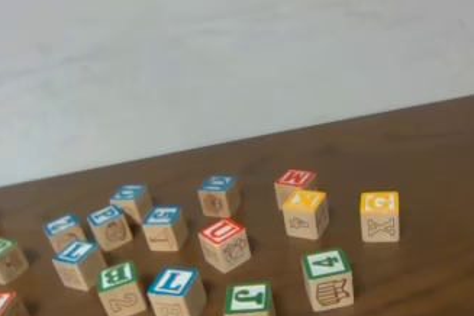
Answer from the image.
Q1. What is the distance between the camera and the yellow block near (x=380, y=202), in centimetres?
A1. 38.5 centimetres

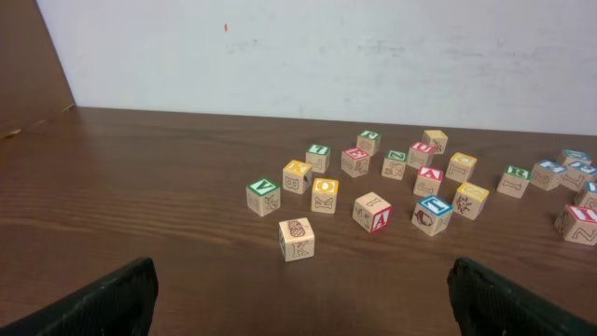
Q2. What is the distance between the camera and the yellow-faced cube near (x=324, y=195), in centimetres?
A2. 35.9 centimetres

